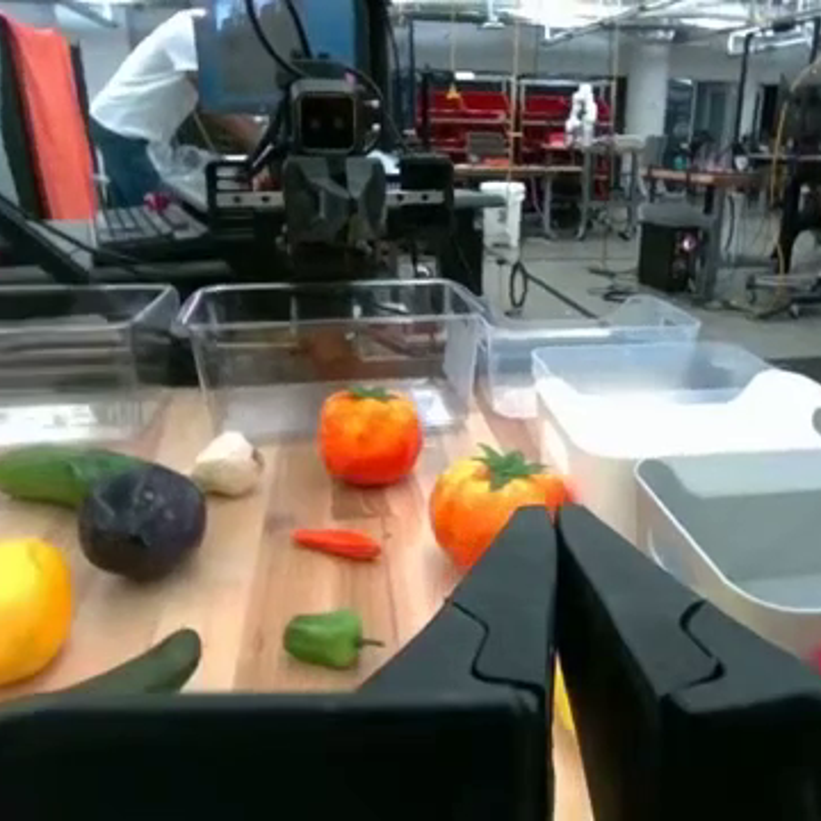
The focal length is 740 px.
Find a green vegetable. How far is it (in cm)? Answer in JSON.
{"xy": [49, 475], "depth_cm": 46.3}
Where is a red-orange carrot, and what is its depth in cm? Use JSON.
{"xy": [343, 543], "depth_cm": 42.3}
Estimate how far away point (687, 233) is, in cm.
447.4
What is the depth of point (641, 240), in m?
4.55
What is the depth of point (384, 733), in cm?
3.6
